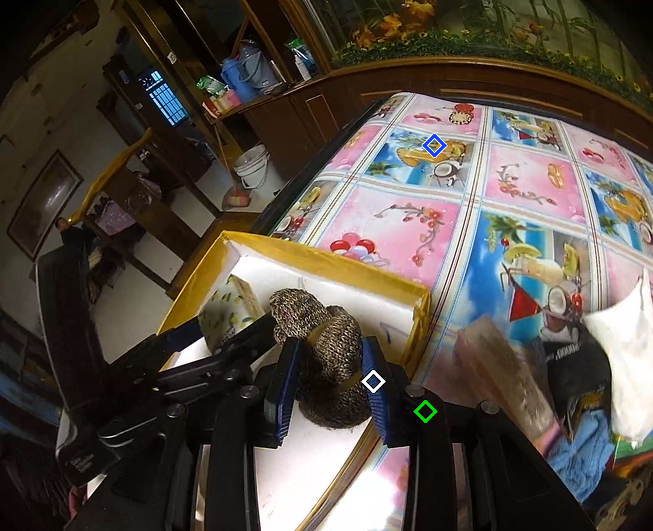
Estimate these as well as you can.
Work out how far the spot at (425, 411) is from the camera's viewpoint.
67 mm

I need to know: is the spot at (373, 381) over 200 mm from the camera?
No

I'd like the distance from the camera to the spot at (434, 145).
270 mm

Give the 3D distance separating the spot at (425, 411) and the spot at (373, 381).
26 mm

